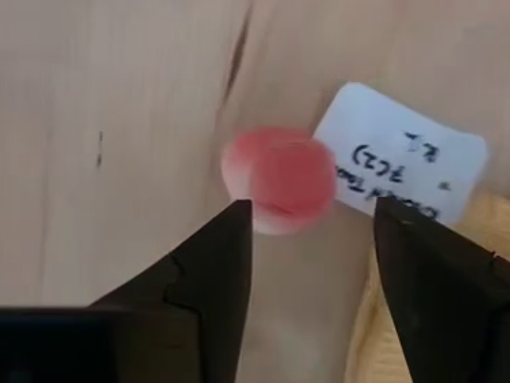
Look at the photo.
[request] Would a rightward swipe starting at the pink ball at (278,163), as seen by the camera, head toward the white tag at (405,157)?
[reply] yes
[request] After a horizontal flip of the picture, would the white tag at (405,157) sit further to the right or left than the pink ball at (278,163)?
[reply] left
